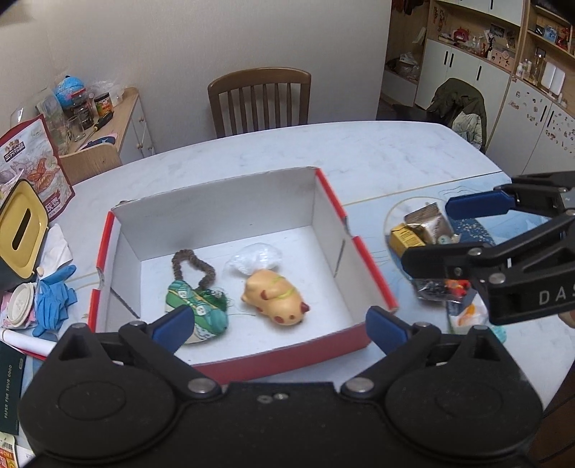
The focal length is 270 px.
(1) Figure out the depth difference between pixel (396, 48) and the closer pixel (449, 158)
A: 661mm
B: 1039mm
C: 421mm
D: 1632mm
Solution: D: 1632mm
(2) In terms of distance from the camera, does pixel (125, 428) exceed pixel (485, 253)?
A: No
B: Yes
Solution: A: No
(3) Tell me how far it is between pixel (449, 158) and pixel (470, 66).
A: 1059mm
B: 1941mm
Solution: B: 1941mm
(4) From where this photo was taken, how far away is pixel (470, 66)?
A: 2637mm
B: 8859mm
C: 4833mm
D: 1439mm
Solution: D: 1439mm
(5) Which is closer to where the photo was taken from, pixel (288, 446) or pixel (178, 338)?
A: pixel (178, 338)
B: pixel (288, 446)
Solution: B: pixel (288, 446)
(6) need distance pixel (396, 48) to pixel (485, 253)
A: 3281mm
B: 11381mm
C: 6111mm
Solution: A: 3281mm
